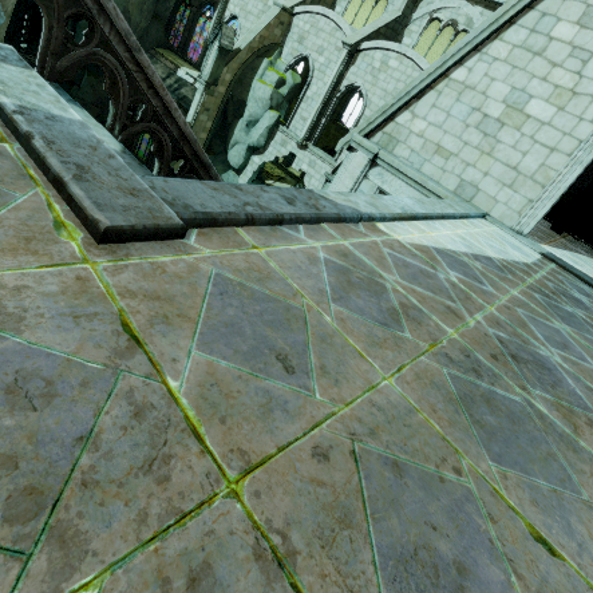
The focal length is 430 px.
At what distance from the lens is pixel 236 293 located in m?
2.40

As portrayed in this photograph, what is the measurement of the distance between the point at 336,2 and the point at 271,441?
3391cm

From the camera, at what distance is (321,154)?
26433 millimetres

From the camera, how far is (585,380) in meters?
4.05

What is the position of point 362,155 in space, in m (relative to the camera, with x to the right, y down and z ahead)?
(1.56, -3.47, 10.36)

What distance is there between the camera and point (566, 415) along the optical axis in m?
3.27

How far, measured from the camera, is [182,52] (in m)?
32.4

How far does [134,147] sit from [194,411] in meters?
34.5

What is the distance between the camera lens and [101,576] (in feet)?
3.64

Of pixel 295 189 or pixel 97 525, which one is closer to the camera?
pixel 97 525

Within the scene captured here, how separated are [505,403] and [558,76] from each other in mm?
8096

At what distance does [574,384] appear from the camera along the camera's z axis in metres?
3.84

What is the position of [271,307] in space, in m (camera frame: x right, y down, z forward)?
(-0.16, 0.05, 2.47)

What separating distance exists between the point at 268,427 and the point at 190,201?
5.60ft

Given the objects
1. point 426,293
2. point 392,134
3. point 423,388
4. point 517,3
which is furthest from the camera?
point 392,134

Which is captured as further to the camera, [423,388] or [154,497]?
[423,388]

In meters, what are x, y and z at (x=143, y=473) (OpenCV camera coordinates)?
(-0.48, 0.55, 1.36)

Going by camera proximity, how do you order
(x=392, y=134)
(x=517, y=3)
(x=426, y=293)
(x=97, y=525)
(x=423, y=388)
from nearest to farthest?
(x=97, y=525), (x=423, y=388), (x=426, y=293), (x=517, y=3), (x=392, y=134)

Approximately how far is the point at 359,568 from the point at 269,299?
54.7 inches

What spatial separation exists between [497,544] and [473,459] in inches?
16.8

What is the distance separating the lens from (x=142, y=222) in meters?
2.29

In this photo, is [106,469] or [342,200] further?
[342,200]

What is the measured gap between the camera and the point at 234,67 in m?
26.1
